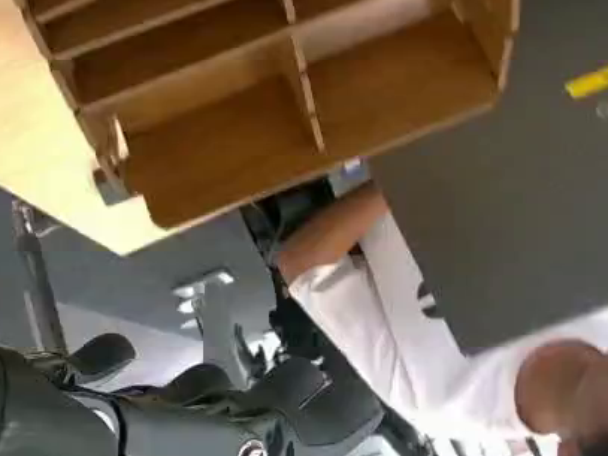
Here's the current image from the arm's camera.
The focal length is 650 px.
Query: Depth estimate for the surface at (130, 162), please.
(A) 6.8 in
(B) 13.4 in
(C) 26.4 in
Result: (B) 13.4 in
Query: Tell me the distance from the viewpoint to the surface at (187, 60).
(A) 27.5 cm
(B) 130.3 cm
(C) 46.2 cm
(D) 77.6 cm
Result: (A) 27.5 cm
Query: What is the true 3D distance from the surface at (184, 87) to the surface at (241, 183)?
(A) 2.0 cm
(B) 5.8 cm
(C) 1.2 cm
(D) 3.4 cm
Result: (B) 5.8 cm
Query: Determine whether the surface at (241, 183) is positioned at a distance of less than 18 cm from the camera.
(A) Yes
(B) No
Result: (B) No
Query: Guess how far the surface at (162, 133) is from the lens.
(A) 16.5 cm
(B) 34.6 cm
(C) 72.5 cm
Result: (B) 34.6 cm
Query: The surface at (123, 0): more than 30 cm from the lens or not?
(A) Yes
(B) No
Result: (B) No
